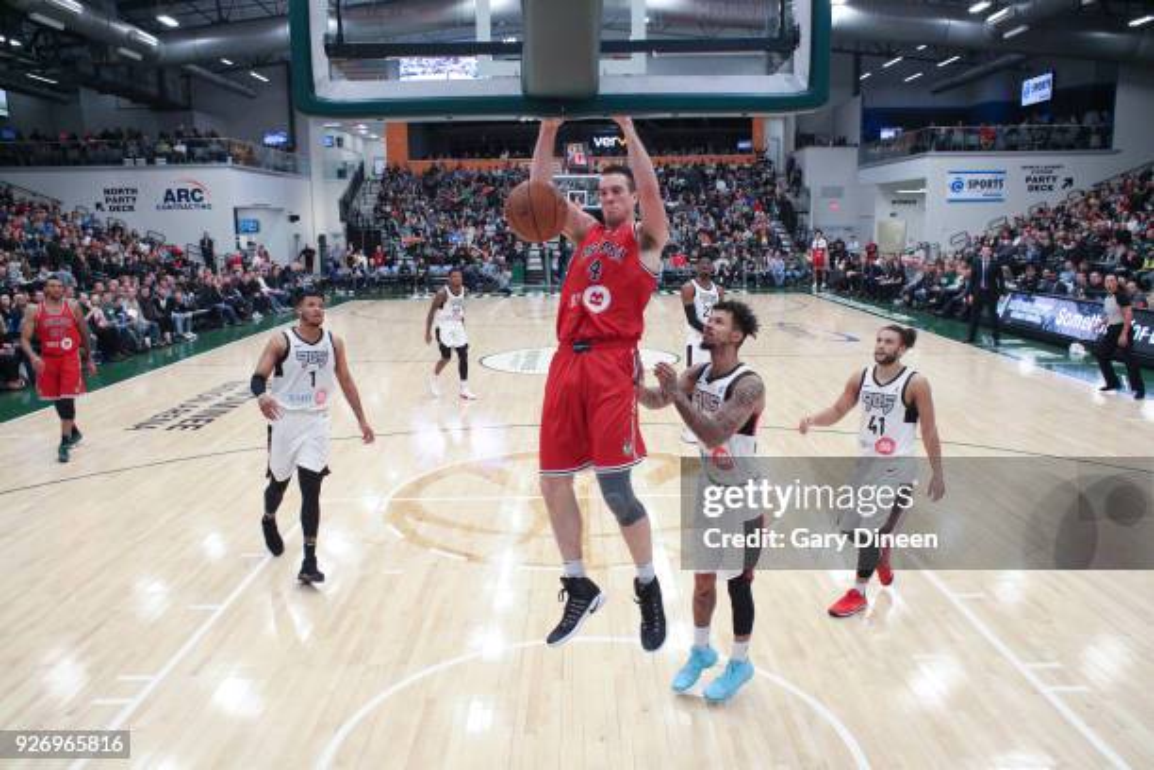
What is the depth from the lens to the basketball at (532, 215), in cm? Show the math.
Edges: (504, 211), (568, 211)
True size parallel to the image plane ≈ 24.2 cm
Size in the image = 568 − 504 = 64 px
Focal length ≈ 900 px
Depth = focal length × true size / size in the image = 900 × 24.2 / 64 = 340.3 cm
